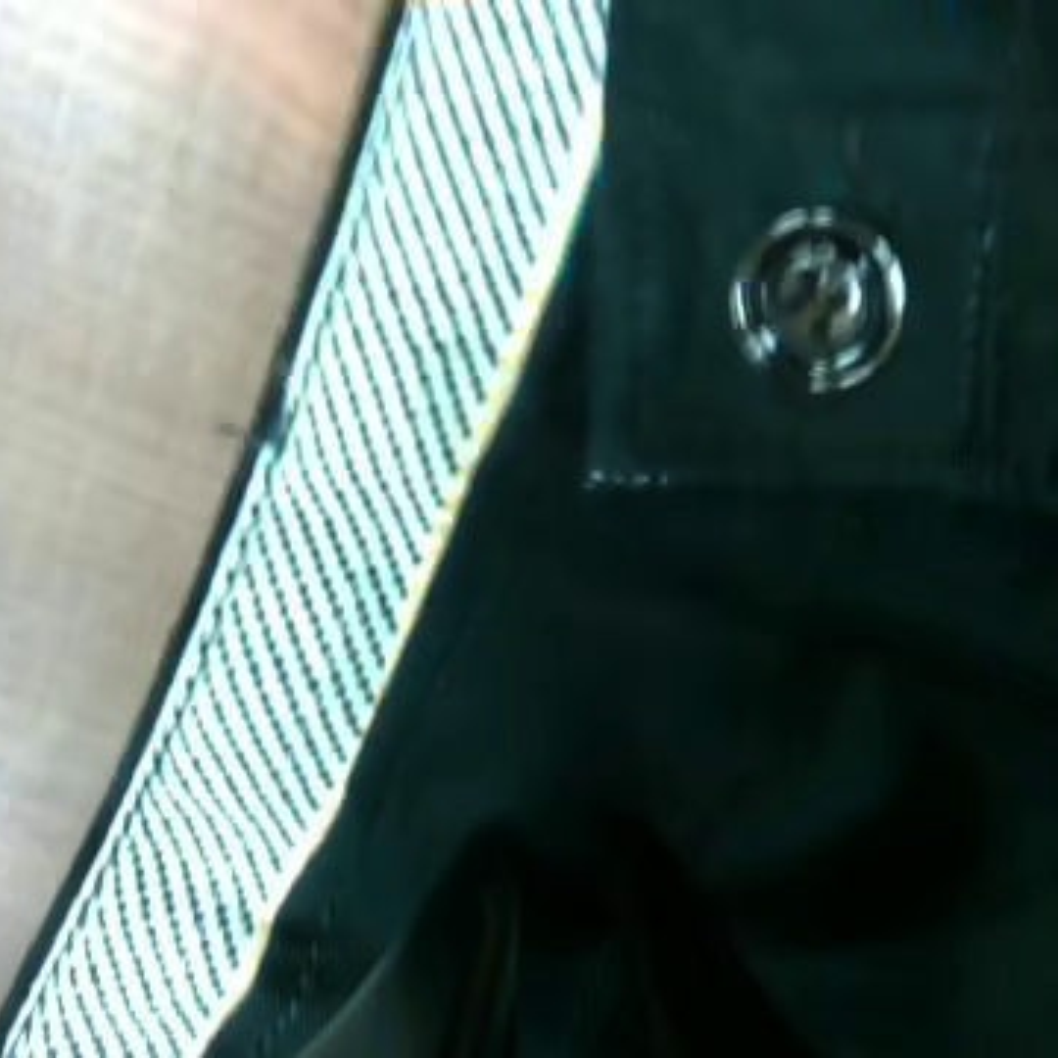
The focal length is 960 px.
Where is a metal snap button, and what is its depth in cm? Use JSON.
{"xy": [815, 301], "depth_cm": 9.0}
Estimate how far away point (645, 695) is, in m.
0.098
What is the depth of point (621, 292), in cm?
8.8
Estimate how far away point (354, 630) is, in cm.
9.2
